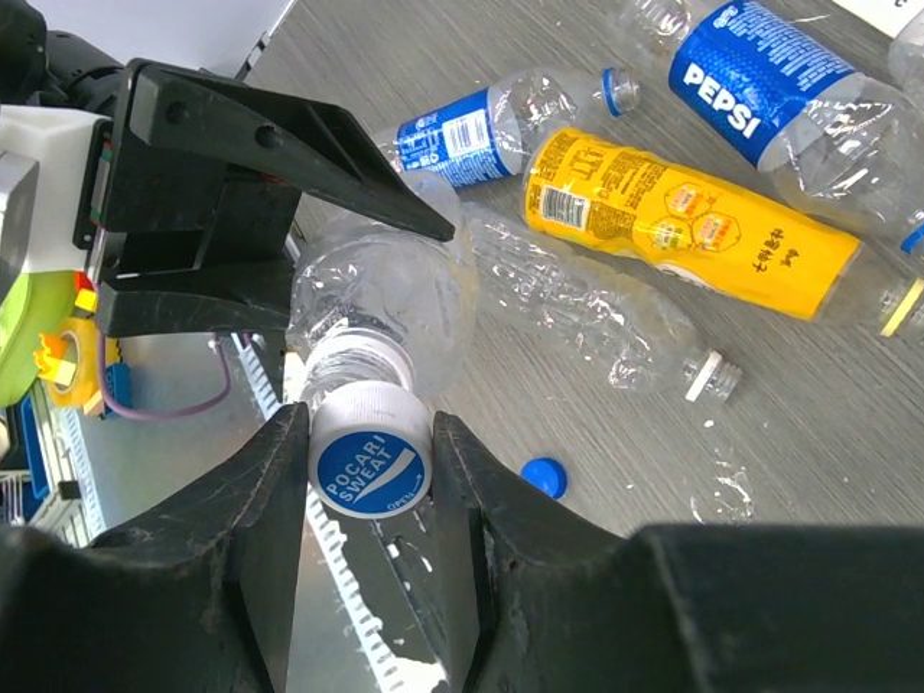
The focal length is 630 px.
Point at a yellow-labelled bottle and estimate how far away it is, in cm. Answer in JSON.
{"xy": [624, 202], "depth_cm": 34.3}
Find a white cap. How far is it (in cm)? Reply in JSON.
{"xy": [368, 461], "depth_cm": 14.1}
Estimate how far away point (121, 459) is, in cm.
79.5
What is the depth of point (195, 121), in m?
0.20
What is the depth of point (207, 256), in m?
0.27
